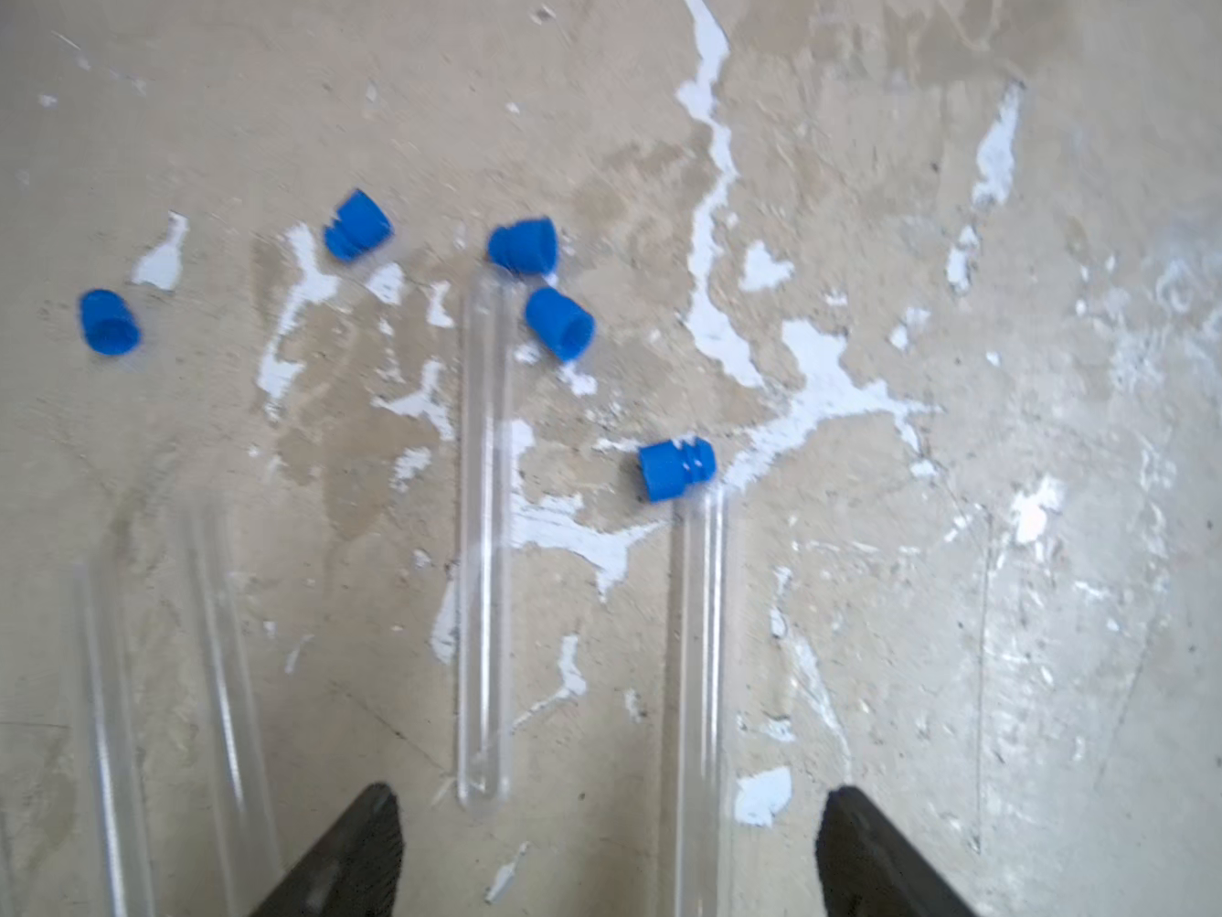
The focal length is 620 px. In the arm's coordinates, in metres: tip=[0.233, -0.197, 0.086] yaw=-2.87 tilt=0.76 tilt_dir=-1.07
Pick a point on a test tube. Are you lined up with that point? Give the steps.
Test tube: at (489, 313)
Where the gripper would land, going straight down: (672, 752)
Offset right in the image ≈ -0.057 m
Offset up in the image ≈ 0.127 m
Image right, in the arm's axes = (cos(yaw), sin(yaw)) = (cos(-2.87), sin(-2.87)) = (-0.963, -0.268)
Image up, in the arm's axes = (-sin(yaw), cos(yaw)) = (0.268, -0.963)
Move = offset right × image right + offset up × image up = -0.057 × (-0.963, -0.268) + 0.127 × (0.268, -0.963) = (0.089, -0.107) m
New position = tip + move = (0.233, -0.197) + (0.089, -0.107) = (0.322, -0.304) m
Distance to move = √(0.089² + (-0.107)²) = 0.139 m
Lined up (within 0.02 m)? 0.139 ≥ 0.02, so no
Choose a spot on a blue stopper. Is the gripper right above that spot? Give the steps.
Blue stopper: at (361, 229)
Where the gripper would land, going straight down: (672, 752)
Offset right in the image ≈ -0.101 m
Offset up in the image ≈ 0.156 m
Image right, in the arm's axes = (cos(yaw), sin(yaw)) = (cos(-2.87), sin(-2.87)) = (-0.963, -0.268)
Image up, in the arm's axes = (-sin(yaw), cos(yaw)) = (0.268, -0.963)
Move = offset right × image right + offset up × image up = -0.101 × (-0.963, -0.268) + 0.156 × (0.268, -0.963) = (0.139, -0.123) m
New position = tip + move = (0.233, -0.197) + (0.139, -0.123) = (0.372, -0.320) m
Distance to move = √(0.139² + (-0.123)²) = 0.186 m
Lined up (within 0.02 m)? 0.186 ≥ 0.02, so no
